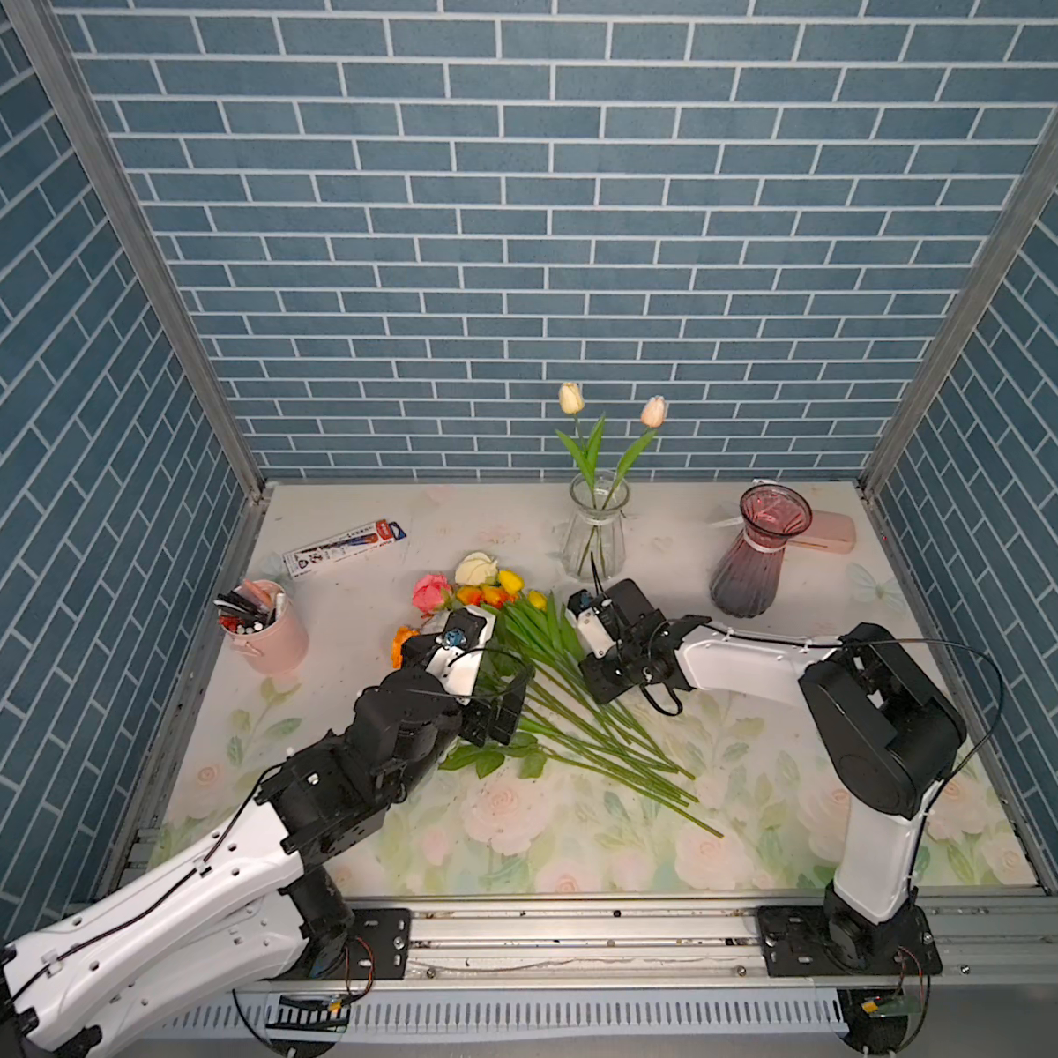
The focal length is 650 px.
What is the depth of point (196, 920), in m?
0.467
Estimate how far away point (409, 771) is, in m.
0.557
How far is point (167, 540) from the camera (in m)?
0.986
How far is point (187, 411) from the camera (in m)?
1.056
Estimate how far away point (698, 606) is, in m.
1.072
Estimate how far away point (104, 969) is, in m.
0.429
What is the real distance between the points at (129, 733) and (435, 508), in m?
0.582
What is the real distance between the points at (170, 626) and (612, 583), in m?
0.696
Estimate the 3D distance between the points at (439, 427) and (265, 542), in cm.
37.0
